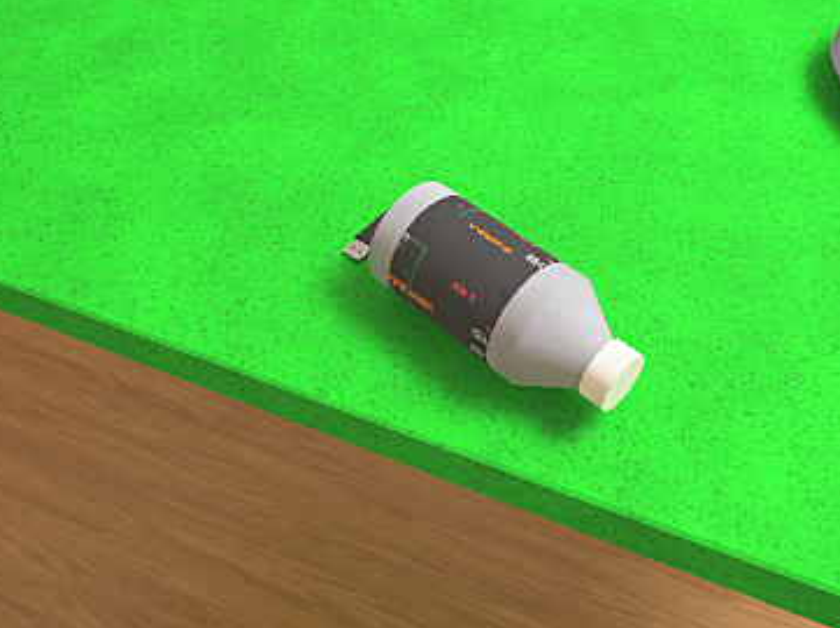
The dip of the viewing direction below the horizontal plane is 49 degrees.
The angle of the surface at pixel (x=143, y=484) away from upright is 90 degrees.
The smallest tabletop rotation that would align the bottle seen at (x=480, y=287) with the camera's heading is 46 degrees.
